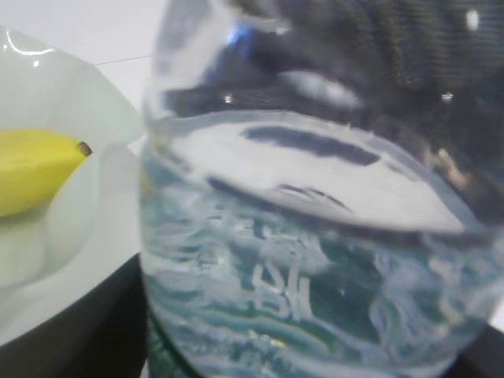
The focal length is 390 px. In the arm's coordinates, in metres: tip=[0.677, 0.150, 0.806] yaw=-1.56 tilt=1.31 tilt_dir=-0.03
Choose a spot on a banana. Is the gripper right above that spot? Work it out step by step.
Banana: at (39, 157)
Going straight down, the gripper lands at: (241, 351)
Error right in the image ≈ -0.088 m
Error up in the image ≈ 0.052 m
Image right, in the arm's axes = (cos(yaw), sin(yaw)) = (cos(-1.56), sin(-1.56)) = (0.011, -1.000)
Image up, in the arm's axes = (-sin(yaw), cos(yaw)) = (1.000, 0.011)
Move = error right × image right + error up × image up = -0.088 × (0.011, -1.000) + 0.052 × (1.000, 0.011) = (0.051, 0.089) m
Target = tip + move = (0.677, 0.150) + (0.051, 0.089) = (0.728, 0.239) m
Distance to move = √(0.051² + 0.089²) = 0.103 m
Lined up (within 0.02 m)? 0.103 ≥ 0.02, so no
